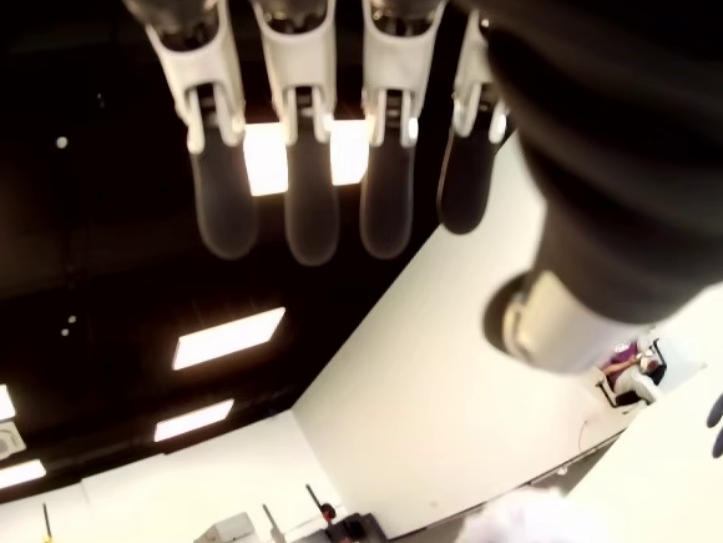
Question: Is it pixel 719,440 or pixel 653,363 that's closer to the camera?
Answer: pixel 719,440

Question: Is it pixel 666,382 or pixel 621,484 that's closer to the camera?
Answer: pixel 621,484

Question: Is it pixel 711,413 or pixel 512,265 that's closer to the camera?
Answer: pixel 711,413

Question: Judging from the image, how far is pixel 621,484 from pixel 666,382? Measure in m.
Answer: 2.69 metres

